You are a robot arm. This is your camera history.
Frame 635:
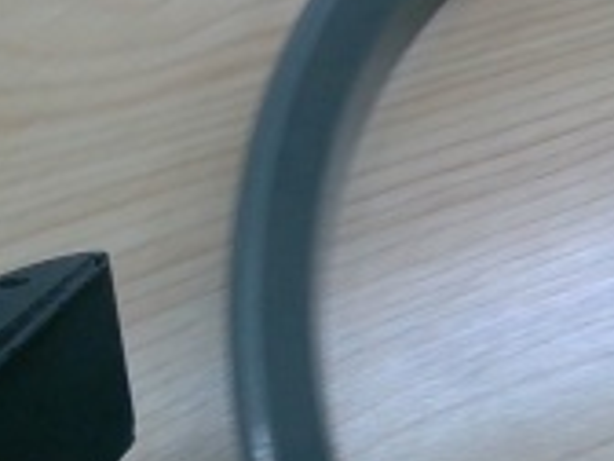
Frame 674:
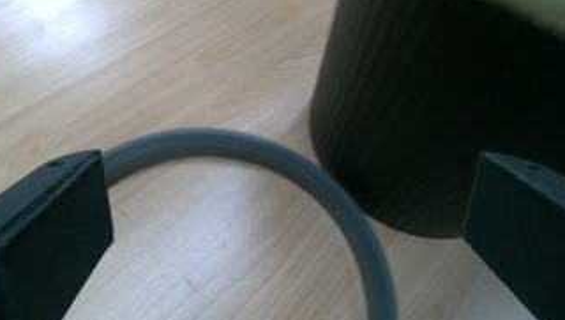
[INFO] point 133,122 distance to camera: 32 cm
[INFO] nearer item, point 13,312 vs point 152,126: point 13,312
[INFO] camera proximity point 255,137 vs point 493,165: point 493,165
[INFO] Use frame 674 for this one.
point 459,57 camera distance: 18 cm
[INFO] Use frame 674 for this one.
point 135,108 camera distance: 32 cm
